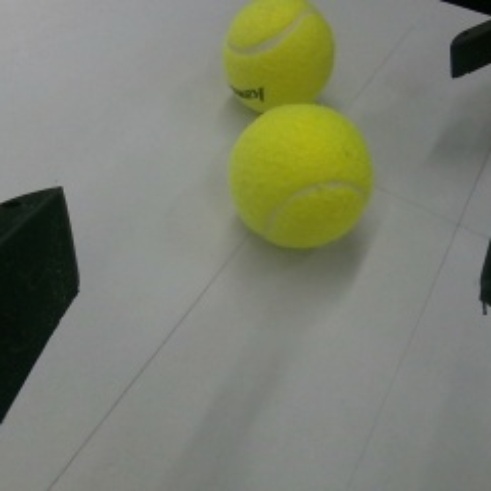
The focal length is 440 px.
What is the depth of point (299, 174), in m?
0.178
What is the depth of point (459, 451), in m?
0.171
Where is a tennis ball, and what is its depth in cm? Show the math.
Pixel: (301, 162)
Edges: (300, 105), (300, 248)
Apparent size = 248 - 105 = 143 px
Actual size: about 6.2 cm
Distance = focal length * actual size / apparent size = 440 * 6.2 / 143 = 19.1 cm
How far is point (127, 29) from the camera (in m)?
0.333
